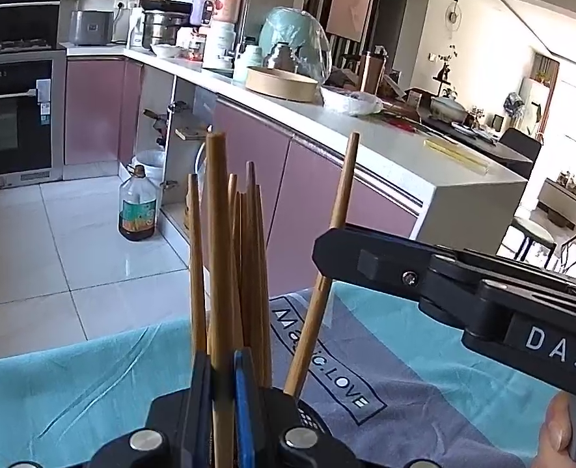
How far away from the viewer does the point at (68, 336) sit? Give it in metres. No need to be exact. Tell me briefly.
The z-distance from the camera to the point at (68, 336) is 1.1 metres.
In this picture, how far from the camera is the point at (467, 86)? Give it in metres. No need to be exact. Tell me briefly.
Seen from the camera, the point at (467, 86) lies at a depth of 4.6 metres.
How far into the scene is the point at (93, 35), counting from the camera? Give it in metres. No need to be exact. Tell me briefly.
The range from the camera to the point at (93, 35) is 1.8 metres.
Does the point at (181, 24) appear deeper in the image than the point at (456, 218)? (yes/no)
yes
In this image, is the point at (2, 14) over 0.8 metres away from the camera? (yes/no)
yes
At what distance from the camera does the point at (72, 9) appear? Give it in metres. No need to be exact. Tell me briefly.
Measured from the camera, the point at (72, 9) is 1.9 metres away.
